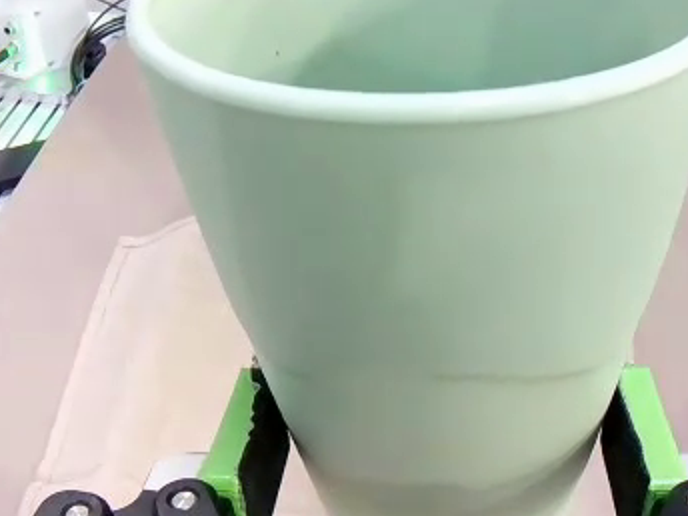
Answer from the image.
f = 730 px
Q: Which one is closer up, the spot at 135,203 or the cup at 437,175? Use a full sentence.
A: Checking the spot at 135,203 against the cup at 437,175, the one with less depth is the cup at 437,175.
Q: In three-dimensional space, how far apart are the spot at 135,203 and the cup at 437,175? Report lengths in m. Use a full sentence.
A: The cup at 437,175 lies at a distance from the spot at 135,203 of about 0.52 m.
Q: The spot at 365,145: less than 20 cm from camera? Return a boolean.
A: true
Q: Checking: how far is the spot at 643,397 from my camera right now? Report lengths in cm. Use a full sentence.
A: From where the picture was taken, the spot at 643,397 is about 12 cm away.
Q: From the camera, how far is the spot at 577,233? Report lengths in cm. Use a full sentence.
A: Measured from the camera, the spot at 577,233 is 7 cm away.
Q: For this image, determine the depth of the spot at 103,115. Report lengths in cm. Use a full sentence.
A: The estimated depth of the spot at 103,115 from the camera is 63 cm.
